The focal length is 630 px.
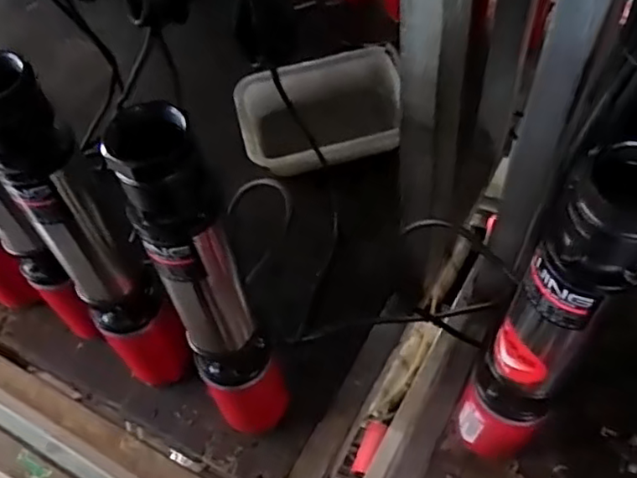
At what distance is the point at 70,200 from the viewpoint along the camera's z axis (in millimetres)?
509

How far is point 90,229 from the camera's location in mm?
548

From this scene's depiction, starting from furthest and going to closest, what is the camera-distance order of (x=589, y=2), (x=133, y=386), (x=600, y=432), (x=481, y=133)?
1. (x=481, y=133)
2. (x=133, y=386)
3. (x=600, y=432)
4. (x=589, y=2)

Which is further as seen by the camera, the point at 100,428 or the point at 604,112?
the point at 100,428

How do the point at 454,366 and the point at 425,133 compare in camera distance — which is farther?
the point at 454,366

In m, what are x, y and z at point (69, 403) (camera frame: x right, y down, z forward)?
(-0.300, 0.198, 0.766)

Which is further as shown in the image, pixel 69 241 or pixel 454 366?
pixel 454 366

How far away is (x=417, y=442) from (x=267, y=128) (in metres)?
0.53

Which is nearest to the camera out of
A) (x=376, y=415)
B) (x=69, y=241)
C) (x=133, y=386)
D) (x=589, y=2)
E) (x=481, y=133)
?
(x=589, y=2)

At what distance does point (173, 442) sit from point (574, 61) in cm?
57.8

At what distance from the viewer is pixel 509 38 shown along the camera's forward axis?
0.72 meters

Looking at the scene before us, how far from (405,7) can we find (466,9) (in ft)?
0.21

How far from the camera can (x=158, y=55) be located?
74.4 cm

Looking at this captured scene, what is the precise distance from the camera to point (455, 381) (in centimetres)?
71.8

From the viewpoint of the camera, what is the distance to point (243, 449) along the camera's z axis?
723 millimetres

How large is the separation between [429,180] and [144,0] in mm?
311

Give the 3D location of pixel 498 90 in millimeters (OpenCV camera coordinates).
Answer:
(222, -183, 780)

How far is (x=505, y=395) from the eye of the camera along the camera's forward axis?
1.870ft

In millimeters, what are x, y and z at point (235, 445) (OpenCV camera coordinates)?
(-95, 236, 725)

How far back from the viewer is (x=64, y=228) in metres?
0.53

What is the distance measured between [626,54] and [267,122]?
2.151ft

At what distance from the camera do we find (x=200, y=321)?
1.790 feet

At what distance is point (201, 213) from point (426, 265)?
0.42 m
